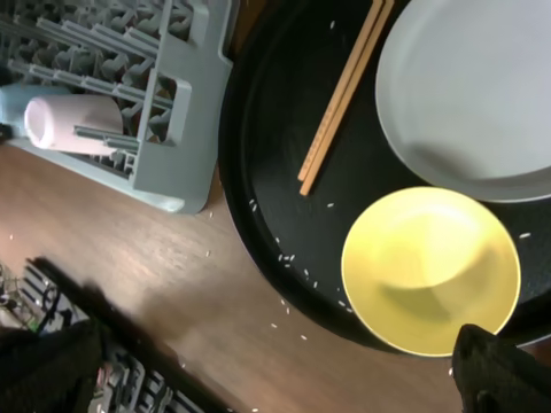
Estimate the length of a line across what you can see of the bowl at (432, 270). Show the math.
True size ≈ 12.1 cm
Edges: (353, 308), (507, 231)
Apparent size = √((507 − 353)² + (308 − 231)²) = 172 px
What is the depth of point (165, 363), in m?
0.457
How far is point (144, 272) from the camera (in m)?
0.478
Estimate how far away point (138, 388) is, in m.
0.441
